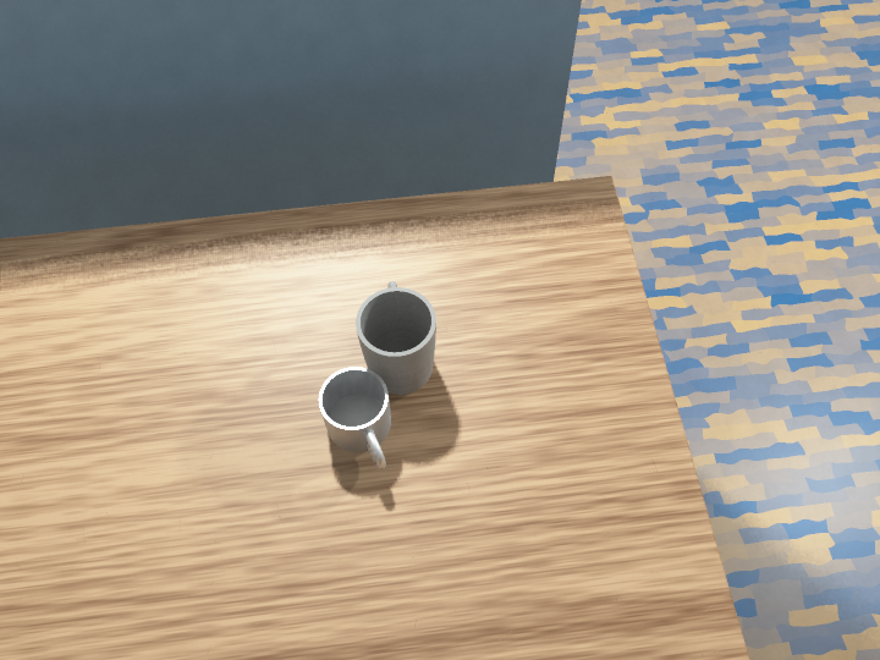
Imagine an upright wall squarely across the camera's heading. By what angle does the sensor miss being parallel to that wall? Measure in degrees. 60
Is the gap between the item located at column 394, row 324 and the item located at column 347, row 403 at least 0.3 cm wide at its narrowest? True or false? true
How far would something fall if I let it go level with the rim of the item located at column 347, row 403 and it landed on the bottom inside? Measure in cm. 5.6
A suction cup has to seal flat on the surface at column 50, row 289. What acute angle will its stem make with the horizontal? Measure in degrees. 90
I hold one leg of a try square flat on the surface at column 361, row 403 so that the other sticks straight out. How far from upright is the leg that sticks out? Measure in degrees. 0
